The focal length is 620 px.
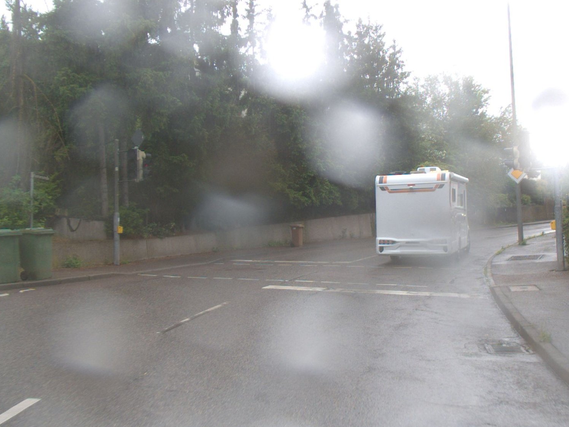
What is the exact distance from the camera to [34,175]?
16813mm

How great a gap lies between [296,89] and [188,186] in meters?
10.0

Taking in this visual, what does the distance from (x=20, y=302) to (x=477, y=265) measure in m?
12.1

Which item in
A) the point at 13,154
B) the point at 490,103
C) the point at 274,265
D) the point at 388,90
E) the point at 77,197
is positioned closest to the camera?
the point at 13,154

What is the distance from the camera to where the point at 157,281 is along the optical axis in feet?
47.1

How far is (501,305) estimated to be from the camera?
10.6m

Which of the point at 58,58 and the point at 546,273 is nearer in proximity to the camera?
the point at 546,273

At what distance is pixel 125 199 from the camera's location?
66.1 ft

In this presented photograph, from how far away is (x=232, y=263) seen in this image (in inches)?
772

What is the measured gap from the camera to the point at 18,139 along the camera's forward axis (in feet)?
53.5

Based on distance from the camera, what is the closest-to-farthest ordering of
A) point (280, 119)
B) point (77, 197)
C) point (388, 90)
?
point (77, 197)
point (280, 119)
point (388, 90)

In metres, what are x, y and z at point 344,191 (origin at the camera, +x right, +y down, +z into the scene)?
(3.13, -1.09, 32.19)

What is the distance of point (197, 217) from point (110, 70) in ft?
23.3

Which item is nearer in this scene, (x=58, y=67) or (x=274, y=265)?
(x=274, y=265)

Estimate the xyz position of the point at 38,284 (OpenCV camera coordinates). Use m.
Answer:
(-5.14, 1.41, 13.13)

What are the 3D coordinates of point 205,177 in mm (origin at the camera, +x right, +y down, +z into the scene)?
(-2755, -1190, 21663)

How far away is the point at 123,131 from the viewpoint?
20.2 m

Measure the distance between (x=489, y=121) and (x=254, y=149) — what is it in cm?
3558

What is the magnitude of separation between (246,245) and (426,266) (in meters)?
10.1

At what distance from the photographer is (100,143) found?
759 inches

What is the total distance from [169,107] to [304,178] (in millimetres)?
11132

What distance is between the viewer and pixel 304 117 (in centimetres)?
2780
